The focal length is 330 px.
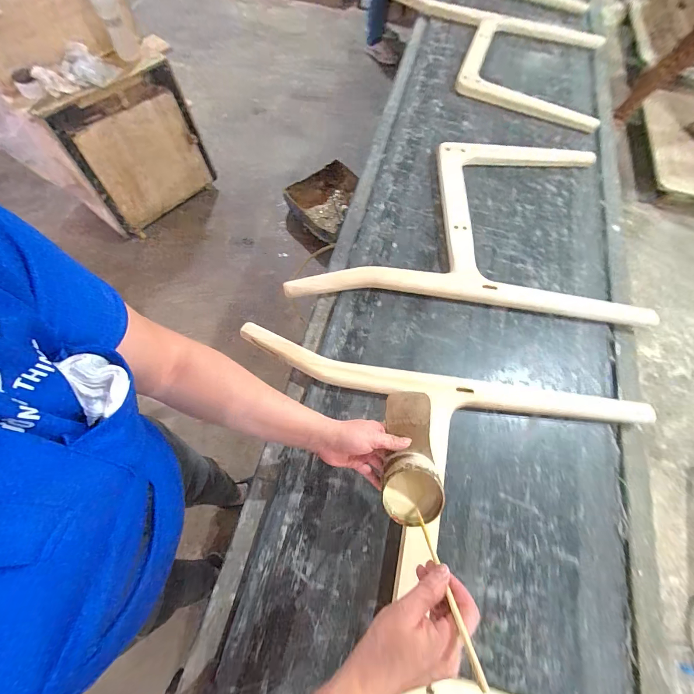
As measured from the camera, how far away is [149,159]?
4.255 ft

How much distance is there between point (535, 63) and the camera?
122.5 cm

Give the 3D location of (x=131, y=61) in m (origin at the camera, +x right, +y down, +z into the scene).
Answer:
(-0.691, -0.916, 1.046)

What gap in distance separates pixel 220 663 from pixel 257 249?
1438 mm

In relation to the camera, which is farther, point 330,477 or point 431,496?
point 330,477

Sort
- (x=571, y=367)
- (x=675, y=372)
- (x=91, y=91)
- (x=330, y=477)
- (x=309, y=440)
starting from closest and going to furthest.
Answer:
(x=309, y=440) < (x=330, y=477) < (x=571, y=367) < (x=91, y=91) < (x=675, y=372)

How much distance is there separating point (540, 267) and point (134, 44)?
1.387 metres

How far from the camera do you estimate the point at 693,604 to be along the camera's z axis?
1.123m

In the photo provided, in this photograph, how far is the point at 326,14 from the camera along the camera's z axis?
202.2 centimetres

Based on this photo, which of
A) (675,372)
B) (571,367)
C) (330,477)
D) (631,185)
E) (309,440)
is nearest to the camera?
(309,440)

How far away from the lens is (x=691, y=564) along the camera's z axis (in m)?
1.166

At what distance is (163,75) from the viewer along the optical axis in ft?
3.619

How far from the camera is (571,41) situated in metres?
1.213

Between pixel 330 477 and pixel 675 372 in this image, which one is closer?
pixel 330 477

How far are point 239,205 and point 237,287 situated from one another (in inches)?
18.36

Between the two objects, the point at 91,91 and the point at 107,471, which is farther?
the point at 91,91

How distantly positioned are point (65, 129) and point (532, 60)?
1.642 m

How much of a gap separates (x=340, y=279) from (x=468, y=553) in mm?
548

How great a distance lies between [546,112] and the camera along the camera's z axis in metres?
1.025

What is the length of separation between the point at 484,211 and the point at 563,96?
69.0 centimetres

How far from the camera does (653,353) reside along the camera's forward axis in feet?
4.981

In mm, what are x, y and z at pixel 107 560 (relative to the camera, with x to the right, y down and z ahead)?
(-202, 179, 274)

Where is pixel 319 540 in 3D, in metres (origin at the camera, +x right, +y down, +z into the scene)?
(-0.043, 0.309, 0.521)
